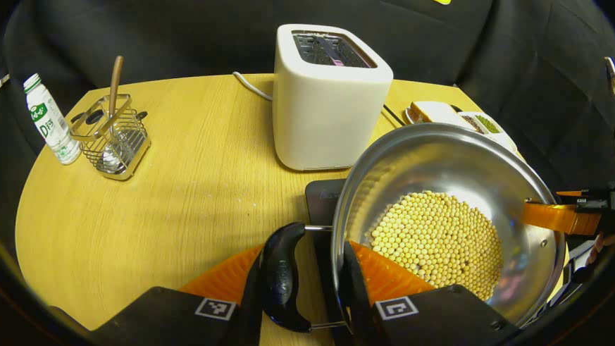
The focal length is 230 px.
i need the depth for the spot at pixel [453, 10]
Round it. Roughly 17 inches.
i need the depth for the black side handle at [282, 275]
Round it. Roughly 4 inches.
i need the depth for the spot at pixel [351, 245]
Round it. Roughly 5 inches.
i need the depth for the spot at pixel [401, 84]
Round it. Roughly 19 inches.
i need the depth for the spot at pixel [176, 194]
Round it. Roughly 10 inches.
